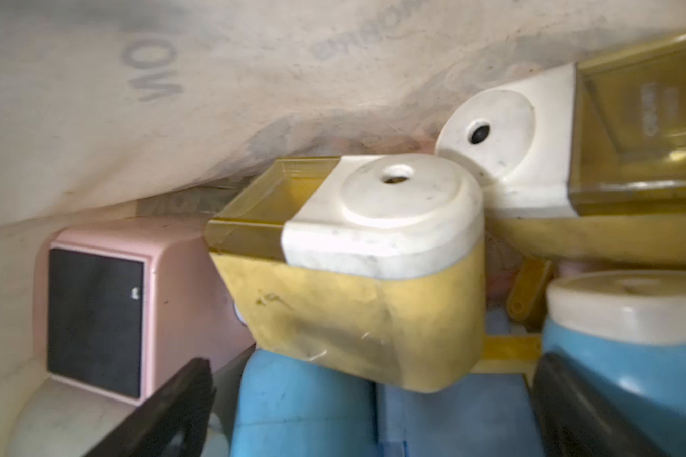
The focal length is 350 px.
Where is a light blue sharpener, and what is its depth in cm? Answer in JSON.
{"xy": [304, 431], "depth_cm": 12.5}
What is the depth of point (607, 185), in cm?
8.8
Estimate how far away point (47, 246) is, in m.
0.133
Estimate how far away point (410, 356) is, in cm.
10.5
